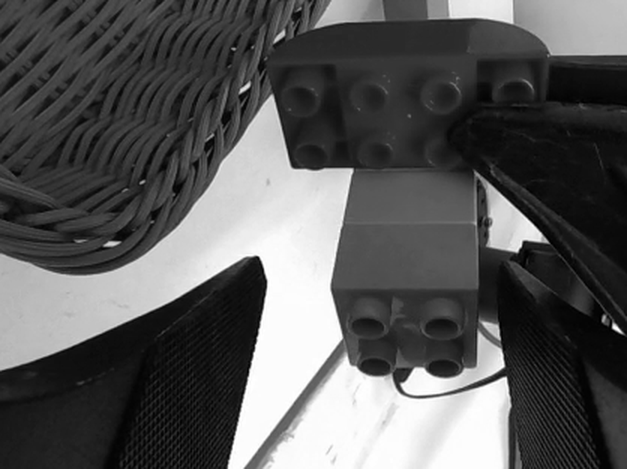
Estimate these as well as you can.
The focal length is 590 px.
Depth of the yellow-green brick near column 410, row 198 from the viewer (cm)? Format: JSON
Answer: {"estimate_cm": 13.9}
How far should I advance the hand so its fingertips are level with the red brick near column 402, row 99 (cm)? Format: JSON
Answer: {"estimate_cm": 2.0}
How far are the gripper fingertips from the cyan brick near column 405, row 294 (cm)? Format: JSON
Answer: {"estimate_cm": 2.9}
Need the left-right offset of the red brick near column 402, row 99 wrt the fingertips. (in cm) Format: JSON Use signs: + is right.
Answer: {"right_cm": 0.6}
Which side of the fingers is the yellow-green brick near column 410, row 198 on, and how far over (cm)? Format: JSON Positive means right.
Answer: {"right_cm": 0.8}
